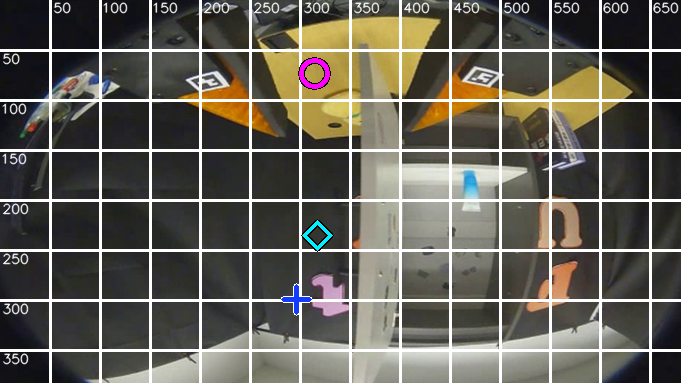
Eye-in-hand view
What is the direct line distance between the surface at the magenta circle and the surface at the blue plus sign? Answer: 116.0 centimeters
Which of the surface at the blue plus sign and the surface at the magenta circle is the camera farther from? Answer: The surface at the blue plus sign
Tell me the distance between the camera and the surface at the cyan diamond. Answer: 115.9 centimeters
